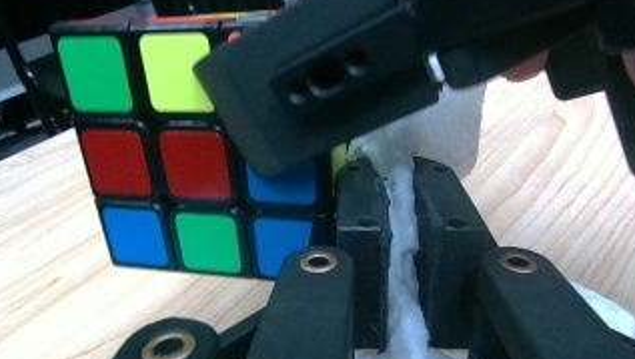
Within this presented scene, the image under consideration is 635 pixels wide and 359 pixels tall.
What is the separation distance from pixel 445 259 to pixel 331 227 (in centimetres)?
2.4

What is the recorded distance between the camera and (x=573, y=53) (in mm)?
88

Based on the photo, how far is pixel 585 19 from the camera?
1.79 inches

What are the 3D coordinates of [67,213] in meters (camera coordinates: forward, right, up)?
(0.305, -0.168, -0.023)

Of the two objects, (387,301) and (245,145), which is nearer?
(245,145)

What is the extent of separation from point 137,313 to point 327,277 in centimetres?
17.9

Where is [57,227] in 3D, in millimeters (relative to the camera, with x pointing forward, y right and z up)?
(294, -169, -31)

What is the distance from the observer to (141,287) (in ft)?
0.78

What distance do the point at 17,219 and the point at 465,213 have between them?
32.1 centimetres

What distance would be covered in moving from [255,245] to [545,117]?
282 mm

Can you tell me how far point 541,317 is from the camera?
6.6 centimetres

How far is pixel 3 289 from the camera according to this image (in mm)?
256

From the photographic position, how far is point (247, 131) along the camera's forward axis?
0.214ft

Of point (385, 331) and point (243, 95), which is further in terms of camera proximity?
point (385, 331)

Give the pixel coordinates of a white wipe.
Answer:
(399, 241)

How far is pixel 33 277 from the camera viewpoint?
0.853 feet

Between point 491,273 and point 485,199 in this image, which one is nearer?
point 491,273

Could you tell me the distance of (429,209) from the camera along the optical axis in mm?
95
